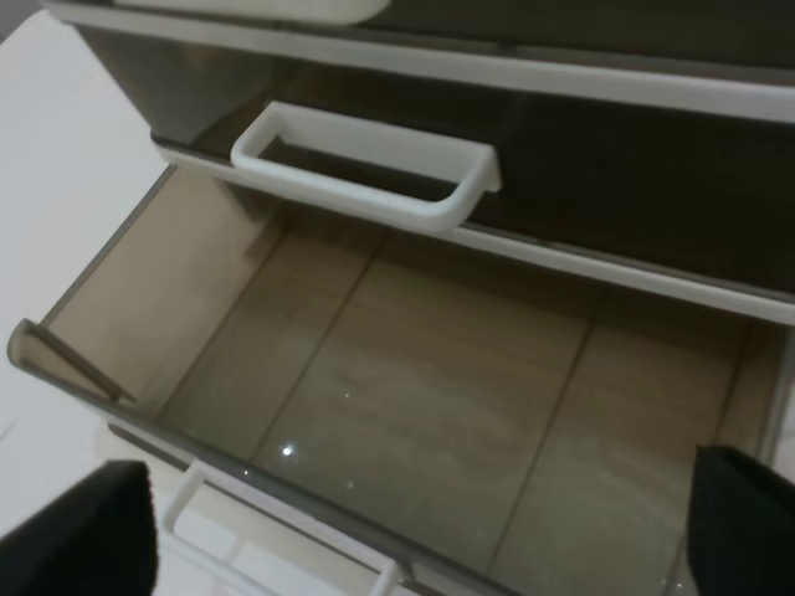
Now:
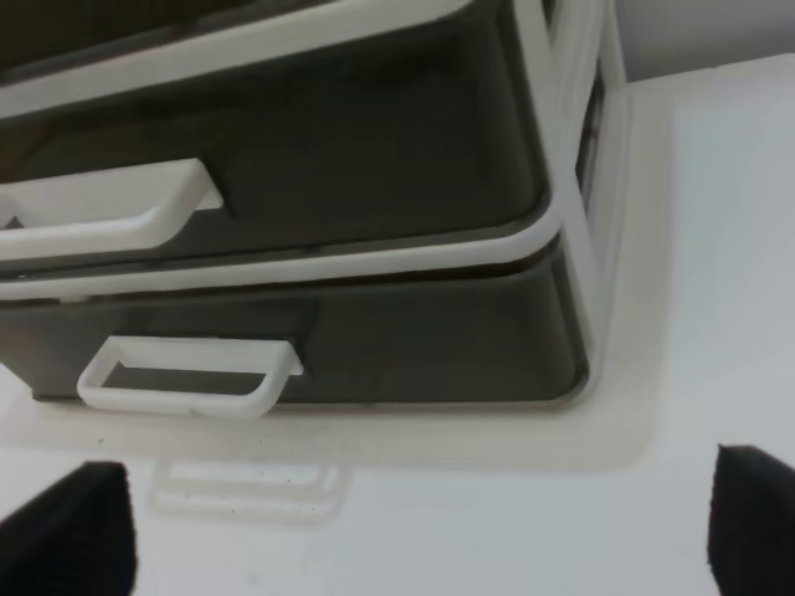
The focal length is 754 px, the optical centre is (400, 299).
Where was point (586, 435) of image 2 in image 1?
hidden
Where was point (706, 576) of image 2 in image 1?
on the gripper
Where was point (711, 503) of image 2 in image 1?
on the gripper
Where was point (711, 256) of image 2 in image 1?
out of view
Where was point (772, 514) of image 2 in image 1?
on the gripper
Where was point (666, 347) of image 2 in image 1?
out of view
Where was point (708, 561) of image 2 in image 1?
on the gripper
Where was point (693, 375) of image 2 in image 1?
out of view
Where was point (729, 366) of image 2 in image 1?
out of view
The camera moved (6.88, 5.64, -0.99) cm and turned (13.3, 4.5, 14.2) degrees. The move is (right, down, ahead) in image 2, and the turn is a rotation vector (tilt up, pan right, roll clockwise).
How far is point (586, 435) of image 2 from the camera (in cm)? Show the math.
Same point in image 1: hidden, so can't triangulate
Estimated depth ≈ 32.5 cm
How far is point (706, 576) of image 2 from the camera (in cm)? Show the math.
Same point in image 1: it moves with the camera, so can't triangulate
Estimated depth ≈ 10.9 cm
